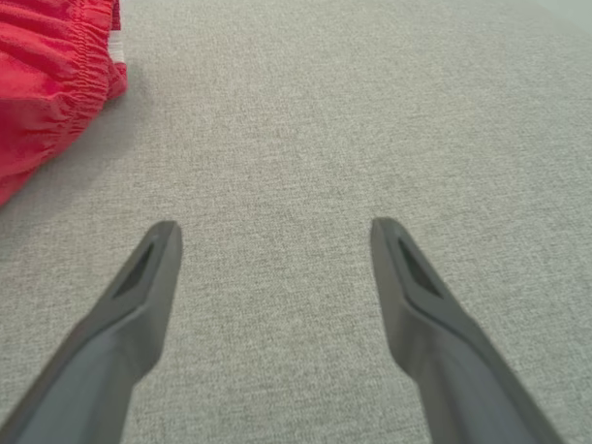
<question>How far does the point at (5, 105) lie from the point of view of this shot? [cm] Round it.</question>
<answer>It's roughly 17 cm from the lens.</answer>
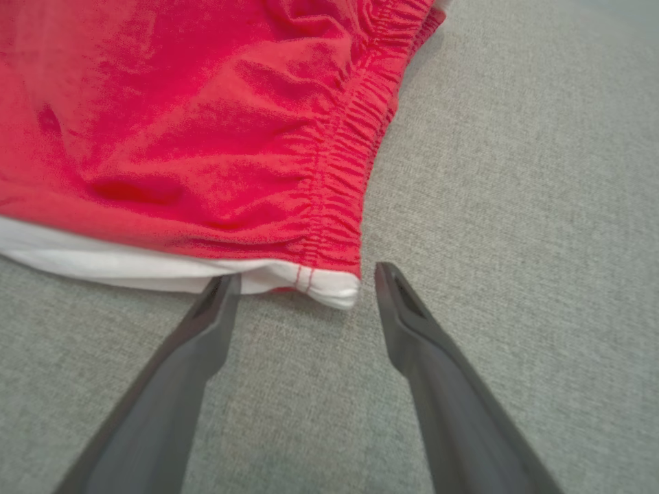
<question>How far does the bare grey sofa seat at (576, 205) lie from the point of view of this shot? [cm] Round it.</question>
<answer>It's roughly 16 cm from the lens.</answer>
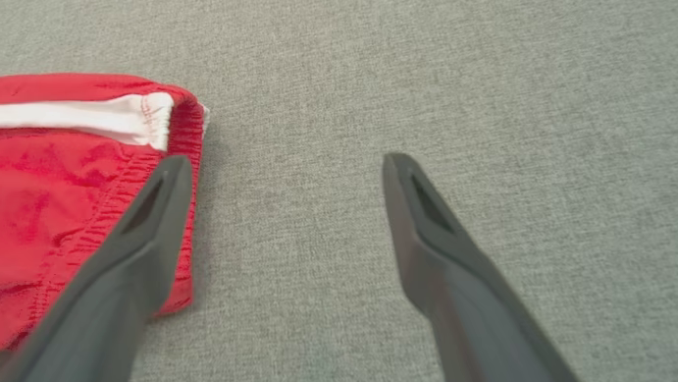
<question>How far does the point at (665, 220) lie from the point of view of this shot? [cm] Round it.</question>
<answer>It's roughly 19 cm from the lens.</answer>
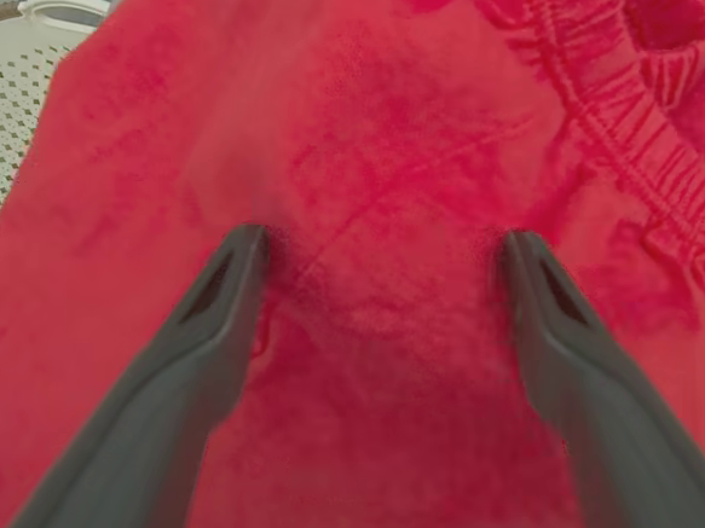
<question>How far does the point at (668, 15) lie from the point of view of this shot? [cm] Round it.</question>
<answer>It's roughly 13 cm from the lens.</answer>
